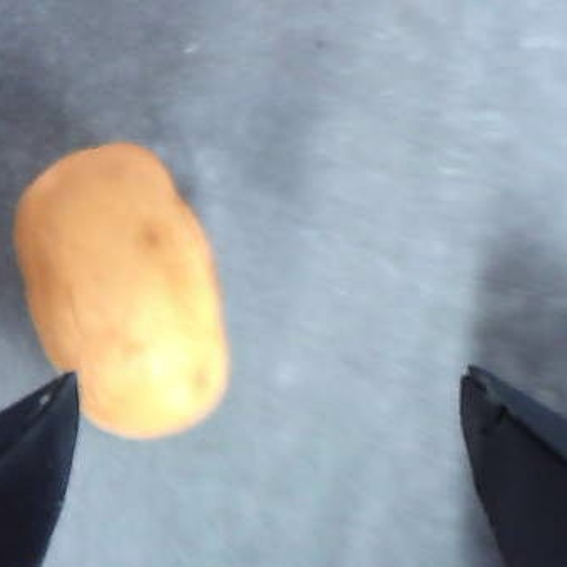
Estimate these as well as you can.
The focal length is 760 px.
<question>teleop here, will the potato at x=116, y=265 fit between the pads at 10 centimetres open? True or false?</question>
<answer>true</answer>
<question>The potato at x=116, y=265 — real length, in centimetres? No need to be exact.</question>
<answer>9 centimetres</answer>
